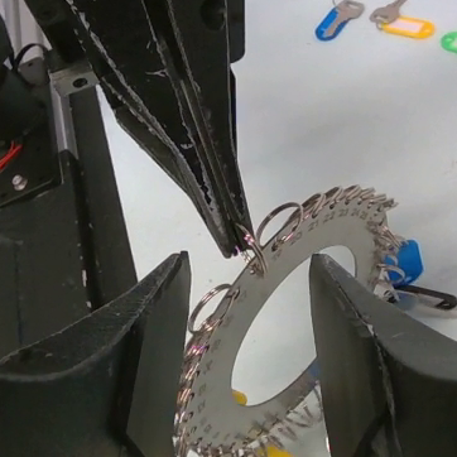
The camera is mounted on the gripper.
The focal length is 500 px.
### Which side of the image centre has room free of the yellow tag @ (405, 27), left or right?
left

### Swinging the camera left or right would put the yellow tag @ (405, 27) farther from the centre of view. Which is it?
left

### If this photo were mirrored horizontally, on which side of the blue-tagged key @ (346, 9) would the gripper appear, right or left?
right

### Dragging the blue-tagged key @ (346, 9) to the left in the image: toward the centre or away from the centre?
toward the centre

